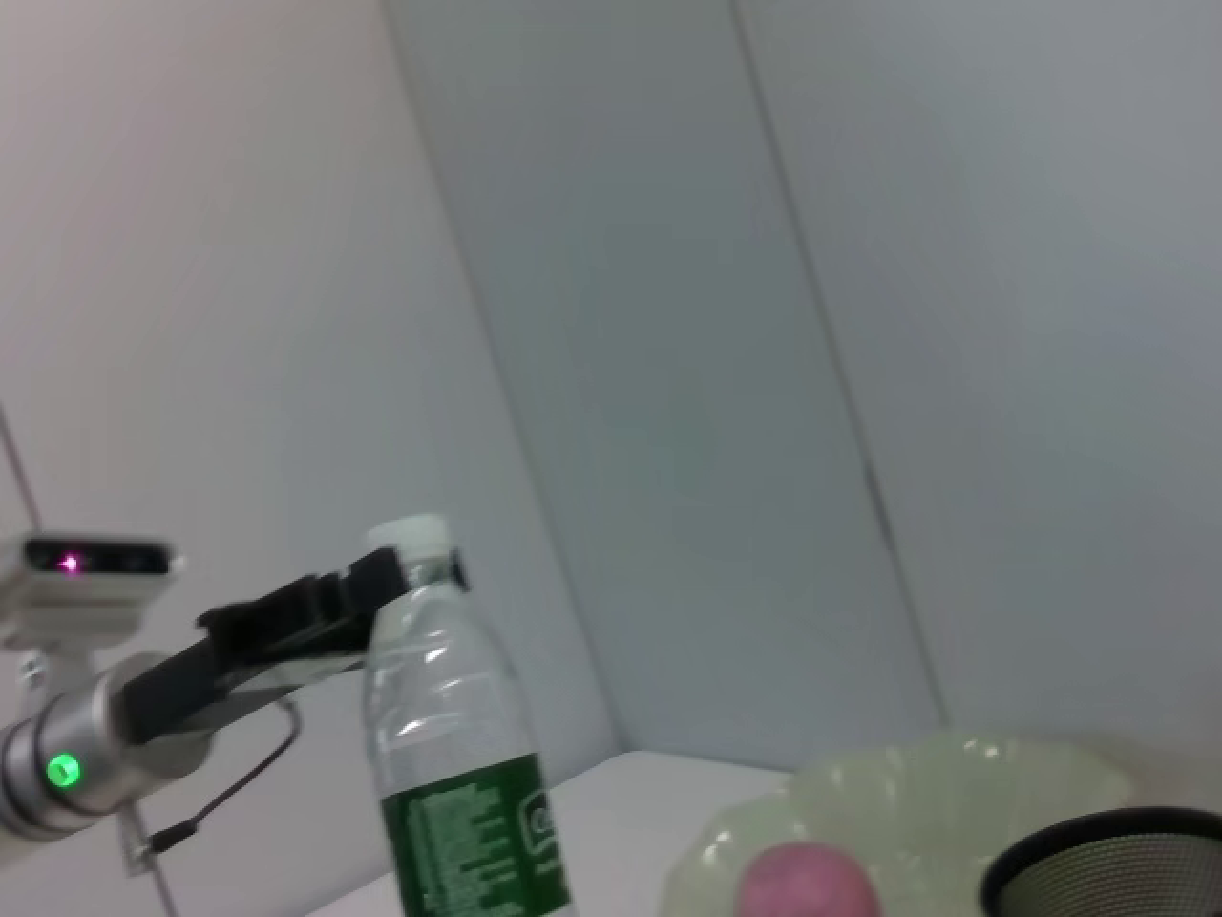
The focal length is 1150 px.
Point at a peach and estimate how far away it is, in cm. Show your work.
Location: (806, 887)
Edges: (741, 879), (869, 879)
Size in pixels = 869 − 741 = 128 px
Actual size ≈ 5.9 cm
Distance from the camera = focal length × actual size / size in pixels = 1150 × 5.9 / 128 = 53.0 cm
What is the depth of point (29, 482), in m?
0.82
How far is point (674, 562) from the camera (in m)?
0.88
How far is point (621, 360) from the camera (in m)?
0.86
